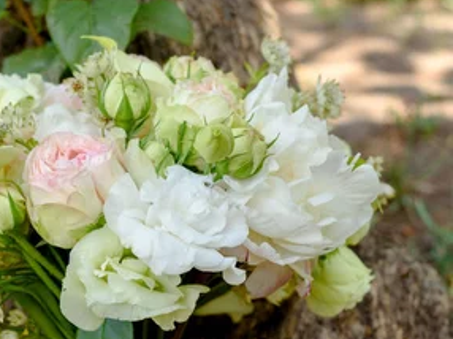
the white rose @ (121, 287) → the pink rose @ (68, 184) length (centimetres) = 6.1
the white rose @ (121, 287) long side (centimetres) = 6.9
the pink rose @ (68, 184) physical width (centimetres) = 6.0
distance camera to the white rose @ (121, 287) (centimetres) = 73.9
